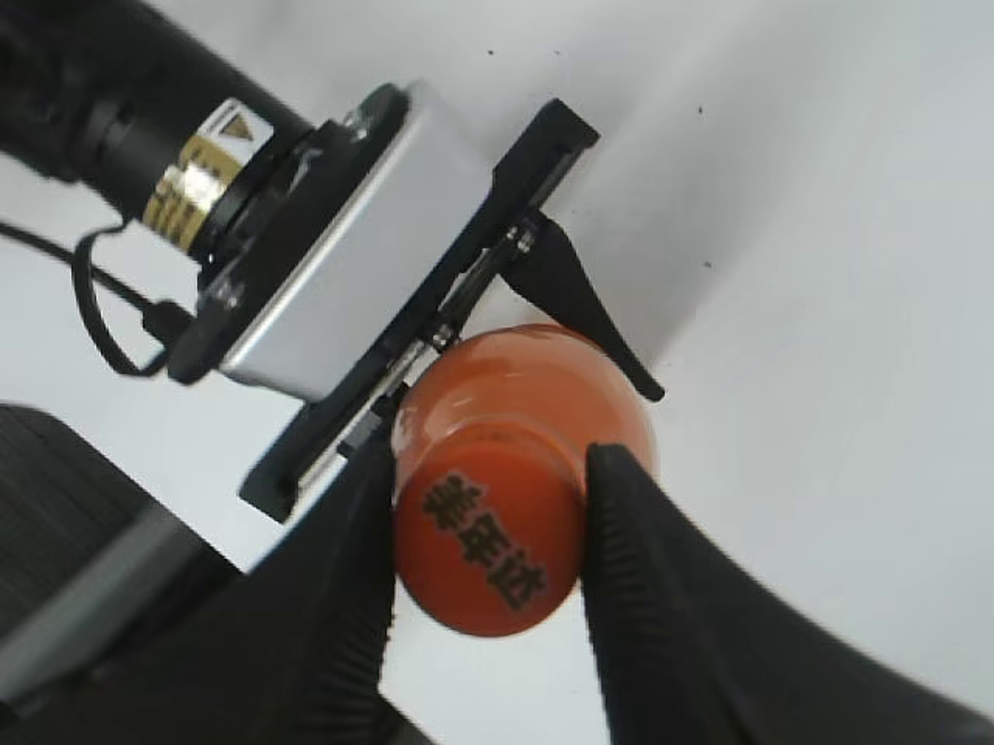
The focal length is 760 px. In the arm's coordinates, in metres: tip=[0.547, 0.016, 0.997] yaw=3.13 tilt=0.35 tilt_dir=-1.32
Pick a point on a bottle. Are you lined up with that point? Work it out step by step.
Bottle: pixel (463, 472)
Spot straight below the gripper: (493, 505)
Offset right in the picture ~ -0.004 m
Offset up in the picture ~ 0.008 m
Picture right, in the arm's axes = (cos(yaw), sin(yaw)) = (cos(3.13), sin(3.13)) = (-1.000, 0.012)
Picture up, in the arm's axes = (-sin(yaw), cos(yaw)) = (-0.012, -1.000)
Move = offset right * picture right + offset up * picture up = -0.004 * (-1.000, 0.012) + 0.008 * (-0.012, -1.000) = (0.004, -0.008) m
Goal = tip + move = (0.547, 0.016) + (0.004, -0.008) = (0.551, 0.008) m
Length of the move = sqrt(0.004**2 + (-0.008)**2) = 0.009 m
Lined up (within 0.02 m)? 0.009 < 0.02, so yes
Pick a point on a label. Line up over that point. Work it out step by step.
Label: pixel (233, 132)
Spot straight below the gripper: (493, 505)
Offset right in the picture ~ -0.081 m
Offset up in the picture ~ 0.077 m
Picture right, in the arm's axes = (cos(yaw), sin(yaw)) = (cos(3.13), sin(3.13)) = (-1.000, 0.012)
Picture up, in the arm's axes = (-sin(yaw), cos(yaw)) = (-0.012, -1.000)
Move = offset right * picture right + offset up * picture up = -0.081 * (-1.000, 0.012) + 0.077 * (-0.012, -1.000) = (0.080, -0.078) m
Goal = tip + move = (0.547, 0.016) + (0.080, -0.078) = (0.627, -0.062) m
Length of the move = sqrt(0.080**2 + (-0.078)**2) = 0.112 m
Lined up before the move (within 0.02 m)? 0.112 >= 0.02, so no
